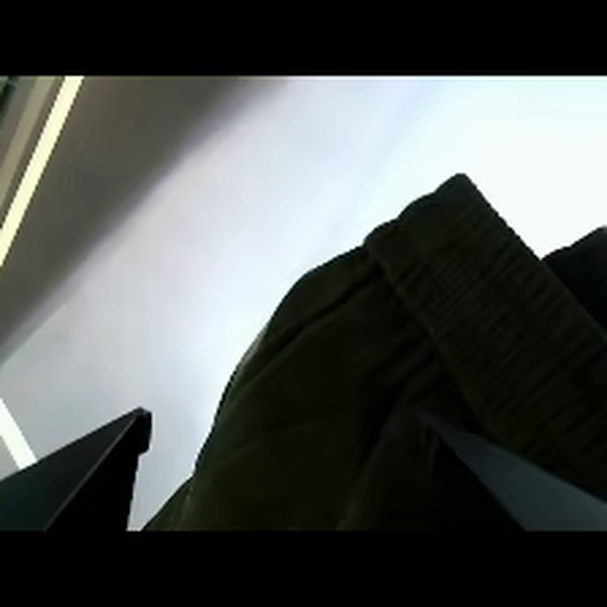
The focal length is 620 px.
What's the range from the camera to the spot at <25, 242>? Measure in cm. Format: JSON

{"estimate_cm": 58.2}

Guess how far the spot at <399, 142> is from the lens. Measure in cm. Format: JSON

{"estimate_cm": 35.5}

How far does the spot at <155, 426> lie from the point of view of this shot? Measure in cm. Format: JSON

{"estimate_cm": 45.7}

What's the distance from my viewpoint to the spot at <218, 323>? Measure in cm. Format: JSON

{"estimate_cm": 42.6}

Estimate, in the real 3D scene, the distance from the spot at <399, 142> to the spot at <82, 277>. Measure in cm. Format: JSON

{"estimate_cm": 29.5}

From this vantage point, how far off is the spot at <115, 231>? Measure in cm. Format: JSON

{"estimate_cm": 50.6}

